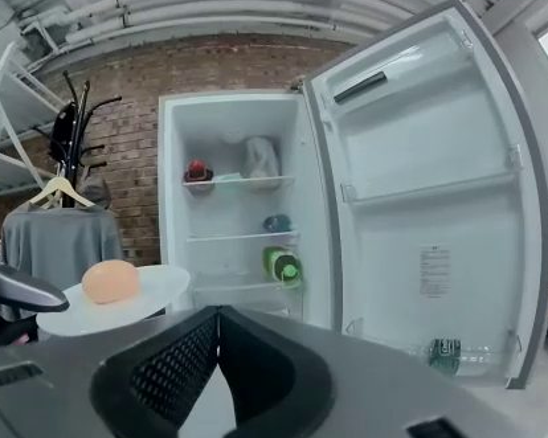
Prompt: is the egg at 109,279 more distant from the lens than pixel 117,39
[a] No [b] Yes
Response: [a]

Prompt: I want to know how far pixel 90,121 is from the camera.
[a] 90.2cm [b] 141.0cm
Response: [a]

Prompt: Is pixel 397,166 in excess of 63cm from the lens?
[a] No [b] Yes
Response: [a]

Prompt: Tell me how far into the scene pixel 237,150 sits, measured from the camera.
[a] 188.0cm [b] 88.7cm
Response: [b]

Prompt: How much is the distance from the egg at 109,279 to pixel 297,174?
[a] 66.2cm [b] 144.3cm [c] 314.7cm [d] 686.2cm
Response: [a]

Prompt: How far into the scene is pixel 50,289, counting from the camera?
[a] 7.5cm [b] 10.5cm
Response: [b]

